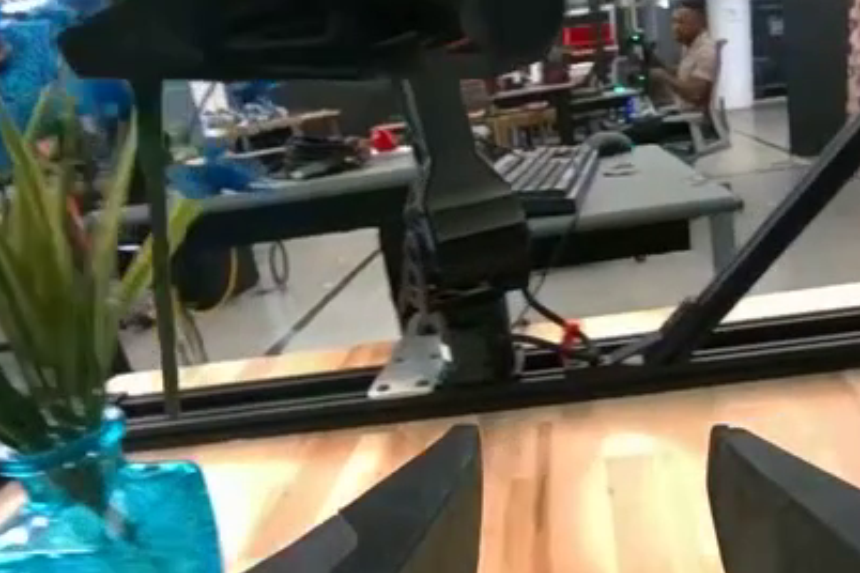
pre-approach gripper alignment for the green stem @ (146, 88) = Left: 12 cm, then up: 5 cm.
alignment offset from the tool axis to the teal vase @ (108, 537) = Left: 18 cm, then down: 12 cm.
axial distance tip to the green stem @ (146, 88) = 10 cm.
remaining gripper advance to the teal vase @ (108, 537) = 13 cm.
